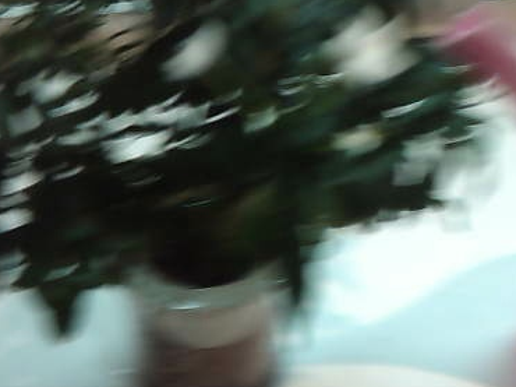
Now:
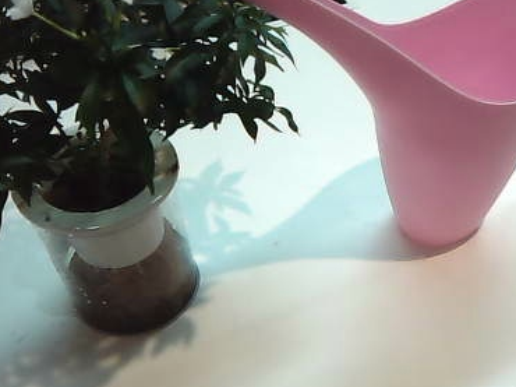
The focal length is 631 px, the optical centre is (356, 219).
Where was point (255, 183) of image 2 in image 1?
[372, 256]
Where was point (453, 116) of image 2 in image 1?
out of view
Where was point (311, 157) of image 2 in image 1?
[440, 236]
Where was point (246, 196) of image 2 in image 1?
[360, 270]
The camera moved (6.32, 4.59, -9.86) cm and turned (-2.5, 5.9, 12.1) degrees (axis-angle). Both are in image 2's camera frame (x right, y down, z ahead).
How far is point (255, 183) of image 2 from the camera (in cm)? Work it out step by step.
In image 1: (372, 256)
Lens distortion: small
Corrected for the turn = (372, 256) rotated by (2.5, -5.9, -12.1) degrees = (312, 231)
Parallax in x = 312 - 255 = 57 px
Pixels from centre = 312 - 356 = -44 px
Depth = (focal length · move right - pixels from centre · move ahead) / parallax = (631 · 6.32 - (-44) · (-9.86)) / 57 = (3987.92 - 433.84) / 57 = 3554.08 / 57 = 62.4 cm
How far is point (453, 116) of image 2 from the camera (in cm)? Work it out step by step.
In image 1: out of view, so can't triangulate
Depth ≈ 43.4 cm
